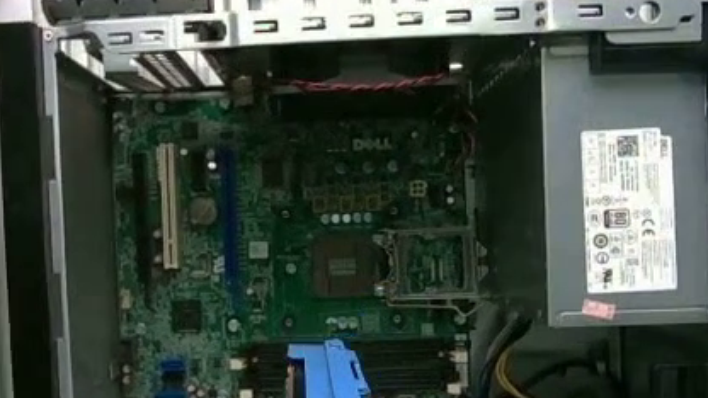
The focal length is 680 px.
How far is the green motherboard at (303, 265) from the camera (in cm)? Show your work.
Actual span ≈ 24.9 cm
Opposite edges: (119, 268), (480, 263)
Span in the image = √((480 - 119)² + (268 - 263)²) = 361 px
Depth = focal length · actual span / span in the image = 680 · 24.9 / 361 = 46.9 cm
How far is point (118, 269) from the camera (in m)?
0.477
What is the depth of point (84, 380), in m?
0.413
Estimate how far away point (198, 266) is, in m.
0.474
